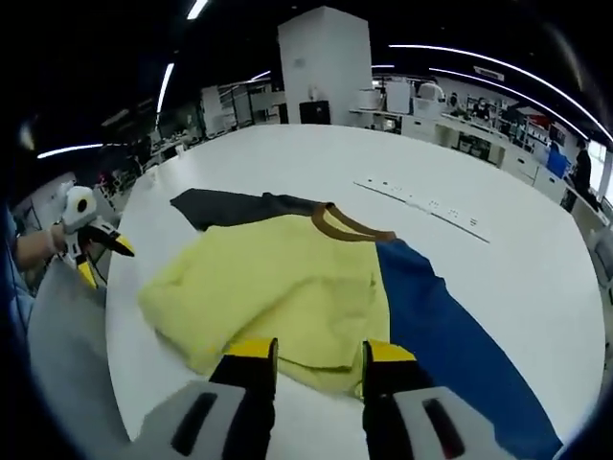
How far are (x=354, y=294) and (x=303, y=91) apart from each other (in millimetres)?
3080

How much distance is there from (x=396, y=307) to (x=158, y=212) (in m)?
0.601

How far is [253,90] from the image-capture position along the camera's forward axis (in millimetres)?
4350

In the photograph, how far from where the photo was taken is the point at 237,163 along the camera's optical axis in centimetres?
63.1

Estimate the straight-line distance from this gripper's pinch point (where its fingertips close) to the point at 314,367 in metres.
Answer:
0.059

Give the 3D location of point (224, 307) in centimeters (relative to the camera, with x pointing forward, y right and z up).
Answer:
(20.7, -10.6, -7.1)

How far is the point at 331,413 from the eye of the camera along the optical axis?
0.123 meters

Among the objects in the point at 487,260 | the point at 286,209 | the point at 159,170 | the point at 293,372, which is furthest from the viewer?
the point at 159,170

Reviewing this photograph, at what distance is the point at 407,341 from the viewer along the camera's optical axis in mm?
160

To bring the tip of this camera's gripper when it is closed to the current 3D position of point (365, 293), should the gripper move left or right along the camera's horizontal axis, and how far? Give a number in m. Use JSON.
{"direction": "right", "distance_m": 0.040}

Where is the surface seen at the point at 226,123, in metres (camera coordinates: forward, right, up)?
(4.603, -2.598, 3.506)

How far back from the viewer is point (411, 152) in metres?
0.586

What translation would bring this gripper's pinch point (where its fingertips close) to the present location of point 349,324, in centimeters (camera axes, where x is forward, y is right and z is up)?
(5.4, 1.9, -2.0)

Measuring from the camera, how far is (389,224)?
0.299 m

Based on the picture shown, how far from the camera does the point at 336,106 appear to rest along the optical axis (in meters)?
2.295

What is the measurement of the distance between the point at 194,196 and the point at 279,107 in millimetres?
3441

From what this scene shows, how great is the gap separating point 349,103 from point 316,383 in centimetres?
311.1

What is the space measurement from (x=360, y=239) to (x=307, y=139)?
0.700 m

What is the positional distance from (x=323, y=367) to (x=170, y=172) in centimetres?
108.6

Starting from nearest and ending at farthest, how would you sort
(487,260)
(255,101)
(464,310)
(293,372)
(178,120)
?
(293,372)
(464,310)
(487,260)
(178,120)
(255,101)

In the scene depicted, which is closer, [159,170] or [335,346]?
[335,346]

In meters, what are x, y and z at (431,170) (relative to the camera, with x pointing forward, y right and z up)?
(0.469, 0.318, 0.209)

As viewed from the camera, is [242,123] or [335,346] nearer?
[335,346]

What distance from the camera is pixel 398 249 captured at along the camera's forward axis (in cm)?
23.6

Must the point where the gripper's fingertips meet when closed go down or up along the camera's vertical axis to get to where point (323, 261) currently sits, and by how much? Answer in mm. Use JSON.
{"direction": "up", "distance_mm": 36}

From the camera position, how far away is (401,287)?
20.6cm

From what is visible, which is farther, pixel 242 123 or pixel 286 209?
pixel 242 123
